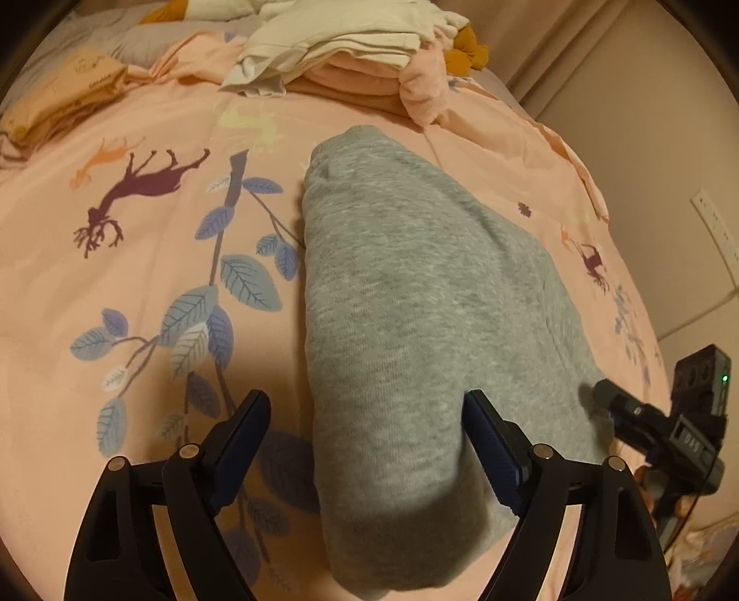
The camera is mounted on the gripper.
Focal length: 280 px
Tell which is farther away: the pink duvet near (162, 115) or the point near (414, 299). pink duvet
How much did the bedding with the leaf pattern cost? The photo doesn't show what the bedding cost, so I can't tell.
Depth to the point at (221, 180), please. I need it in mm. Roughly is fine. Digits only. 172
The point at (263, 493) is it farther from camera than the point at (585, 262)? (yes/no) No.
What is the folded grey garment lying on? The patterned peach-pink bedding
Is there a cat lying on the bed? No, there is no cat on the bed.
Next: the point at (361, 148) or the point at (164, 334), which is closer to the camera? point at (164, 334)
